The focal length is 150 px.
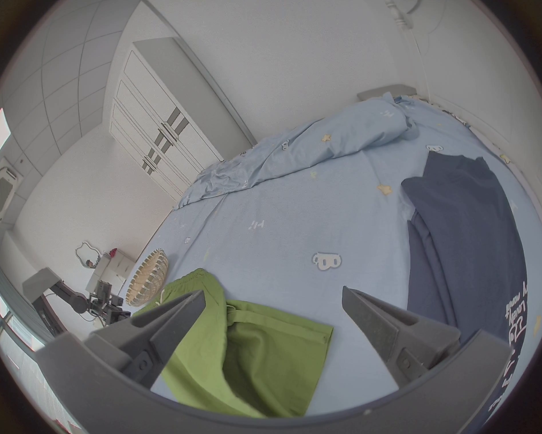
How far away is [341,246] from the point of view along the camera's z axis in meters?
0.248

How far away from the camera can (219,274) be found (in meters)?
0.361

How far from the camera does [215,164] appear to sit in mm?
1244

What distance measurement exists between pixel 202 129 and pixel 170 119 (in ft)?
1.174

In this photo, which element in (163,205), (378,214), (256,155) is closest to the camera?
(378,214)

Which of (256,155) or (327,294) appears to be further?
(256,155)

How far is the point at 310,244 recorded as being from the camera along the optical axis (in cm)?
28.8

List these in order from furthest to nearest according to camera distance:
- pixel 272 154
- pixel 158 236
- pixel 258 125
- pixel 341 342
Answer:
pixel 258 125, pixel 158 236, pixel 272 154, pixel 341 342

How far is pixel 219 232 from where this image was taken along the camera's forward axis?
19.74 inches

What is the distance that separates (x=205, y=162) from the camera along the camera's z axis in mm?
1391

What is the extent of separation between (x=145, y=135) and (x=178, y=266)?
1756 mm

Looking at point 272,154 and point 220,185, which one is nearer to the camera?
point 272,154

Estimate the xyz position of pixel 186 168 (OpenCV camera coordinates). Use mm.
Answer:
(-970, -562, 1517)

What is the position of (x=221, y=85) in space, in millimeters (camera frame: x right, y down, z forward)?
(-495, -1326, 1154)

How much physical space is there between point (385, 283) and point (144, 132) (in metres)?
2.197

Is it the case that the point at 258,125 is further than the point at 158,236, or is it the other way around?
the point at 258,125

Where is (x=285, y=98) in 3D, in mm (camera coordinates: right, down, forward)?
(139, -1084, 1141)

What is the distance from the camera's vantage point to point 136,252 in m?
2.323

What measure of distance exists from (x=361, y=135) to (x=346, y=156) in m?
0.080

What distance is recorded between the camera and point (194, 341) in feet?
0.664

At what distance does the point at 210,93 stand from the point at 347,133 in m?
1.509

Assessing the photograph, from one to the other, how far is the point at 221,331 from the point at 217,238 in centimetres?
32.4

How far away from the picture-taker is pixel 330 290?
0.209 meters
